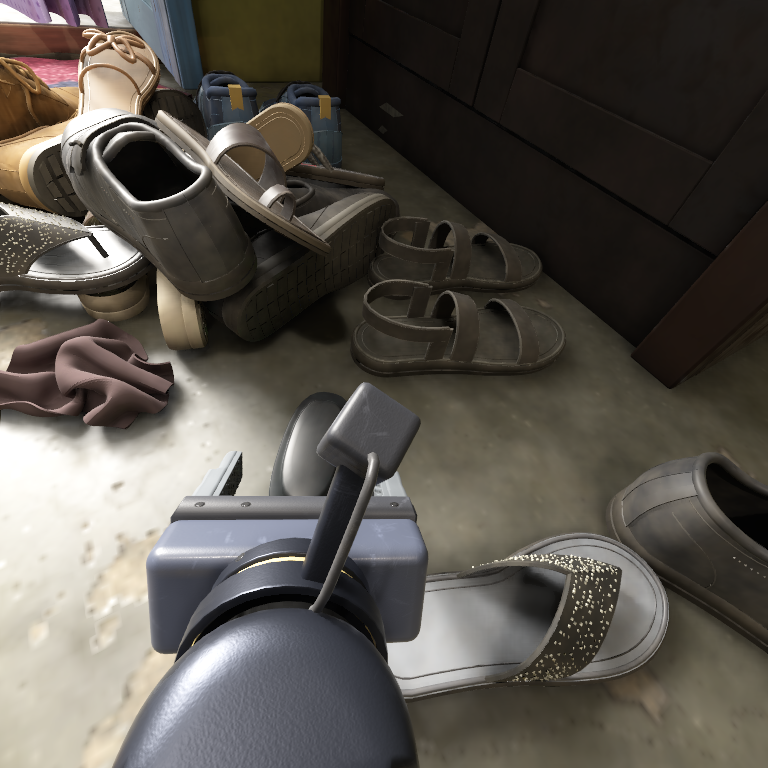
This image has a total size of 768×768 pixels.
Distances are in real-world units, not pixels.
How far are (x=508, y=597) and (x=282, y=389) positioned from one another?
26.0cm

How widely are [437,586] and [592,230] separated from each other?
465 mm

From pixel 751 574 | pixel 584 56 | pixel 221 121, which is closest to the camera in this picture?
pixel 751 574

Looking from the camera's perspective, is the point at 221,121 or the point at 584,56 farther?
the point at 221,121

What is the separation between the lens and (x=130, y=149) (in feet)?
1.433

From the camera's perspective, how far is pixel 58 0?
74.9 centimetres

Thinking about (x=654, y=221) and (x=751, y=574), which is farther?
(x=654, y=221)

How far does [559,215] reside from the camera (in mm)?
541

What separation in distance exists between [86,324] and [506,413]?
43.7 centimetres

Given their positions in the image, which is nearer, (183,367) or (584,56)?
(183,367)

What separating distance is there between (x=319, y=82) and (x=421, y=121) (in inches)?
18.29

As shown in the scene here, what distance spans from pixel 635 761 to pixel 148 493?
0.375m

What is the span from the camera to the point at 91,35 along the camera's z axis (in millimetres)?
492

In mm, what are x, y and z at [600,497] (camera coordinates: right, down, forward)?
(197, 103, 366)

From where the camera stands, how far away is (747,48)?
0.344m

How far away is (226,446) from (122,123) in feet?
0.917

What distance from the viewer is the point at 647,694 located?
10.78 inches

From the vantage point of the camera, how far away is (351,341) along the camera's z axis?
42.0cm

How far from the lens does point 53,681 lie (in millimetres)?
236

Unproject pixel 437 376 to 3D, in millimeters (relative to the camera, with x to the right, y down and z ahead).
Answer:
(57, -8, 431)

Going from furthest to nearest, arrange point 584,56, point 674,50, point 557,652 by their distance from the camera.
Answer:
point 584,56 → point 674,50 → point 557,652

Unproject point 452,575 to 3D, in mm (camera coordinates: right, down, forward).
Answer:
(48, 133, 281)

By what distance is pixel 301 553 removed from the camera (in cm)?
14.7
